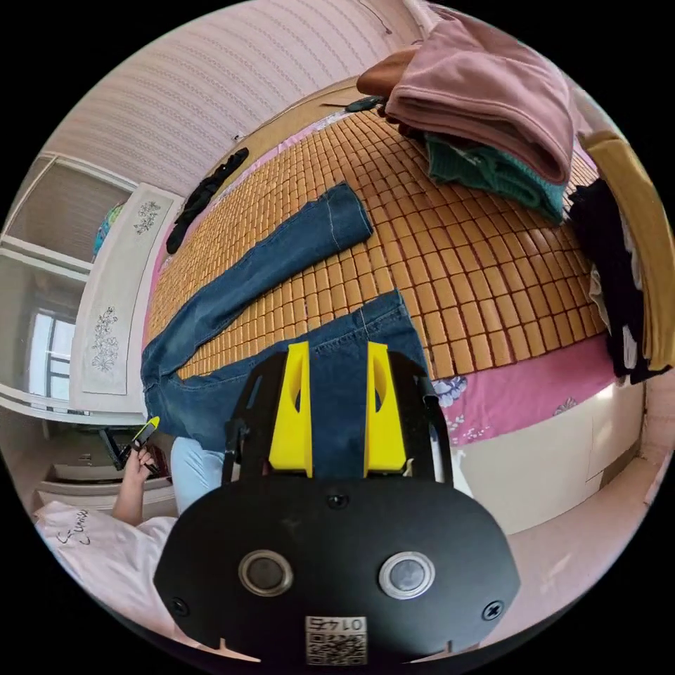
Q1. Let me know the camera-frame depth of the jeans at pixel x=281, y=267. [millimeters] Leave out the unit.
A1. 306

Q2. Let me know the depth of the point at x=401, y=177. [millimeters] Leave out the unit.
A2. 257

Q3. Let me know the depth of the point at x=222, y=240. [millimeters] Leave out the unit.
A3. 503

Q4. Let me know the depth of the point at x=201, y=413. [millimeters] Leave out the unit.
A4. 375

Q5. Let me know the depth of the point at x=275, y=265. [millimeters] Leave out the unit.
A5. 318

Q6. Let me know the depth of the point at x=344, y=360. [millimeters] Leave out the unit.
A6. 244

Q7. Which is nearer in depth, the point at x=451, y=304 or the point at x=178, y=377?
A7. point at x=451, y=304

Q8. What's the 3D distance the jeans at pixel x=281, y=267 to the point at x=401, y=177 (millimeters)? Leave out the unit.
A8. 261

